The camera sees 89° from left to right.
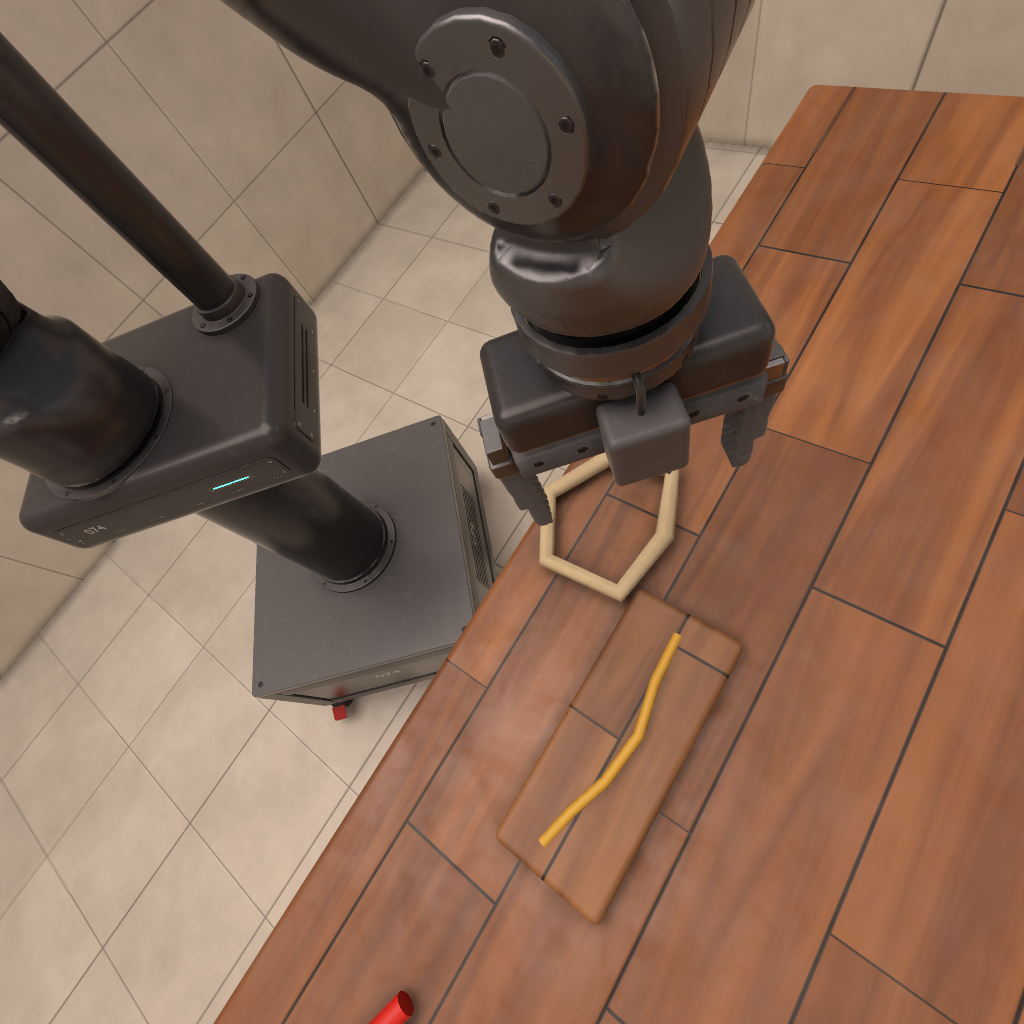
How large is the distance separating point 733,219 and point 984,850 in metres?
0.585

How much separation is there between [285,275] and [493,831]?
1895mm

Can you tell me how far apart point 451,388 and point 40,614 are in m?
1.438

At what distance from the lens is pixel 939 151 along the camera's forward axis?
532 millimetres

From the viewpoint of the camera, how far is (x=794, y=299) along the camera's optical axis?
0.509 meters

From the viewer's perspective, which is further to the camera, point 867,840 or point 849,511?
point 849,511

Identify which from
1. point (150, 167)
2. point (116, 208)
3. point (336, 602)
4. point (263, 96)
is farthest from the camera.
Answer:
point (263, 96)

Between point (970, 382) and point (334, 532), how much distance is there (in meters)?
0.837

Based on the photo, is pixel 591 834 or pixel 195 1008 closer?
pixel 591 834

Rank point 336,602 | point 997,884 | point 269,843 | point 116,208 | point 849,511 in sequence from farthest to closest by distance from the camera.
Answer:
point 269,843
point 336,602
point 116,208
point 849,511
point 997,884

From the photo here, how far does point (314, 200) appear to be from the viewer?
69.04 inches

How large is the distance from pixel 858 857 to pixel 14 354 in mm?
778

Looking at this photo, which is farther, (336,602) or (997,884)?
(336,602)

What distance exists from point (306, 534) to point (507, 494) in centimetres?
61.6

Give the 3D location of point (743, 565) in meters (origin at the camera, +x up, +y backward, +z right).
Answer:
(-0.043, -0.424, 0.188)

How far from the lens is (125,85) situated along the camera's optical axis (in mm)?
1263

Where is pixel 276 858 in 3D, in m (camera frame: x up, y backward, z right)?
(-0.767, -1.157, -0.522)

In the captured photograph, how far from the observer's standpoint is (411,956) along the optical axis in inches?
14.89

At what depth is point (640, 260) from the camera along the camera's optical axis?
139 millimetres

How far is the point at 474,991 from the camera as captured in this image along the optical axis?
1.181ft

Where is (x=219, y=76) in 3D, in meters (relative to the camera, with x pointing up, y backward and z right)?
(1.170, -1.404, -0.786)

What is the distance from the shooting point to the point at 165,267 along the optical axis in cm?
54.3

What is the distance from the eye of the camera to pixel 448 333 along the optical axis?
1.659m
